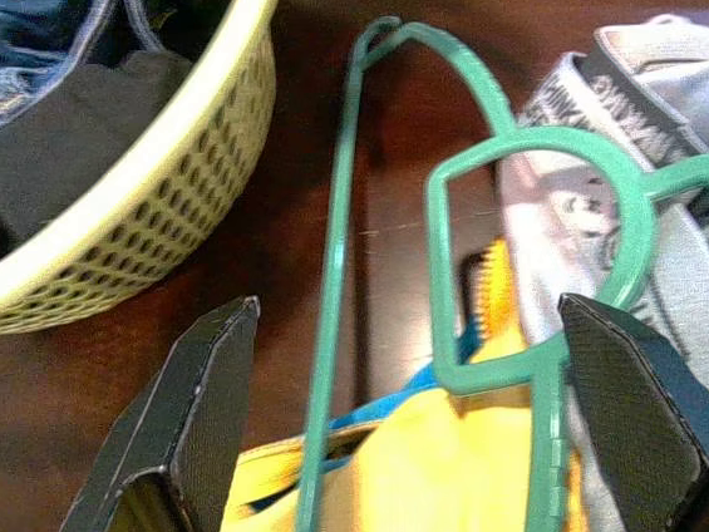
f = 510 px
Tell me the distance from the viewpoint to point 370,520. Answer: Roughly 13.2 centimeters.
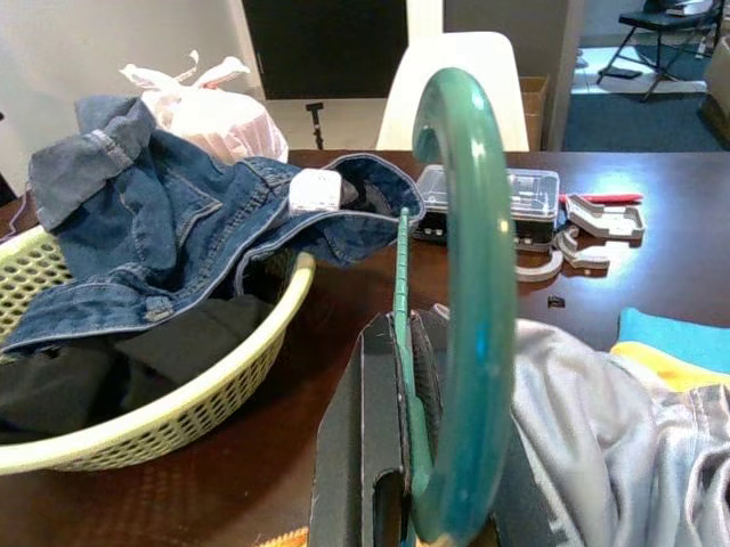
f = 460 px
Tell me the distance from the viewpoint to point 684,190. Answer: Roughly 53.1 centimeters.
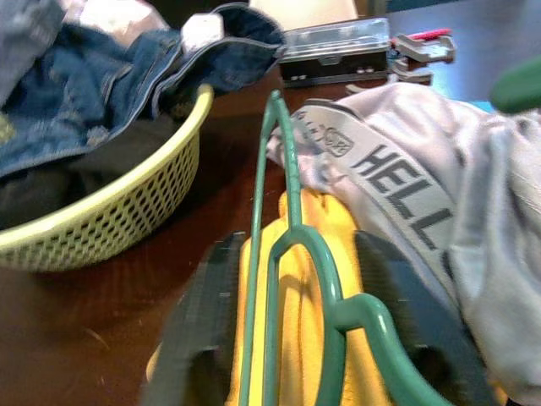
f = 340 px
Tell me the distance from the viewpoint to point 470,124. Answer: Roughly 18.5 centimeters.
